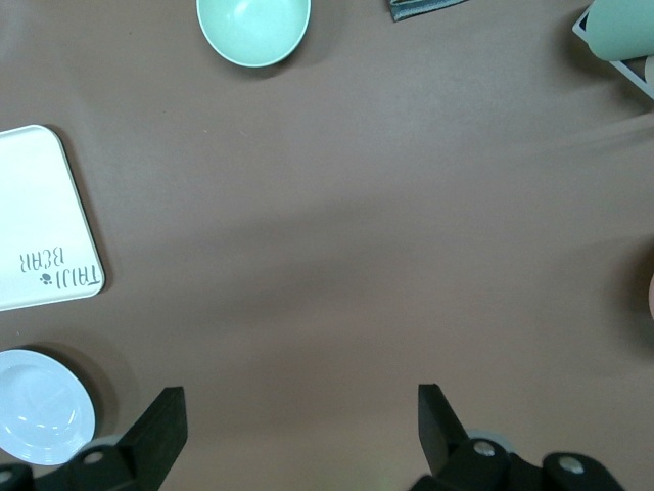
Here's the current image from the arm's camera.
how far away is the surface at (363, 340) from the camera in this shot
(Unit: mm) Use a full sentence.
Relative to the camera, the surface at (363, 340) sits at a depth of 595 mm.
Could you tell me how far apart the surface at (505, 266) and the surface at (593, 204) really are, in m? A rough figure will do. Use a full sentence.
The surface at (593, 204) lies at a distance from the surface at (505, 266) of about 0.13 m.
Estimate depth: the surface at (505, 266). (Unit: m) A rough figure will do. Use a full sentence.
From the lens, the surface at (505, 266) is about 0.54 m away.
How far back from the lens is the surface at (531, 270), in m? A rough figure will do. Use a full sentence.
The camera sees the surface at (531, 270) at a depth of 0.54 m.
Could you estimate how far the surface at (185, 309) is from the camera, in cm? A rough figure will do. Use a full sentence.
From the viewpoint of this photo, the surface at (185, 309) is 62 cm away.
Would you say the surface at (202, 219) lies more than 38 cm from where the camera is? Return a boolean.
True
